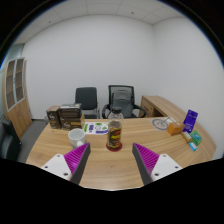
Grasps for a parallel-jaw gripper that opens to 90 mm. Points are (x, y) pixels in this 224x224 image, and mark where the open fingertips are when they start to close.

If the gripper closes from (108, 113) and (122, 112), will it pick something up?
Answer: Yes

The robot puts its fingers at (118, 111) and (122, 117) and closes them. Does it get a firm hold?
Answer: Yes

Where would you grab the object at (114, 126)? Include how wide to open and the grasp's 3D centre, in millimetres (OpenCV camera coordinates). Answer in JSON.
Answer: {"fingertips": [[106, 114], [126, 114]], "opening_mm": 85, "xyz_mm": [16, 14, 361]}

